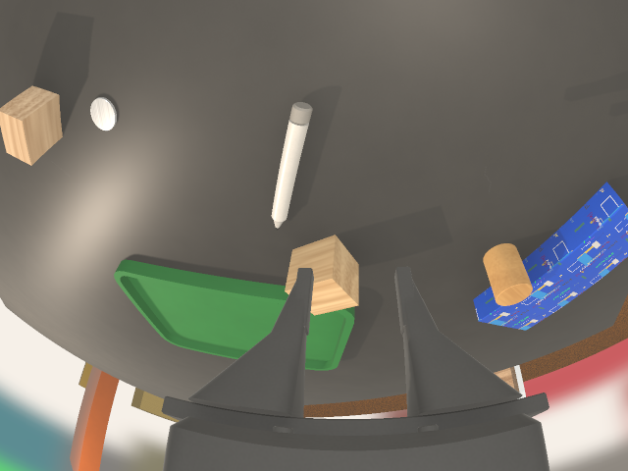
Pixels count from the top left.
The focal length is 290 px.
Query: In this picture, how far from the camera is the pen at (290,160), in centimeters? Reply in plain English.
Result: The pen at (290,160) sits 14.6 cm from the camera.
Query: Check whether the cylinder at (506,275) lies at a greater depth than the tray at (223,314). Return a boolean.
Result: False
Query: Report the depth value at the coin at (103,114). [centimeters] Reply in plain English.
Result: The coin at (103,114) is at a depth of 13.9 cm.
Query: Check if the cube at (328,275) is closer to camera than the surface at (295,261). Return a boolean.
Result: True
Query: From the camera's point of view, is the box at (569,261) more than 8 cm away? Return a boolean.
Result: True
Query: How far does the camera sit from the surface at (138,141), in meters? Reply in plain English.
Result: From the viewpoint of this photo, the surface at (138,141) is 0.156 m away.
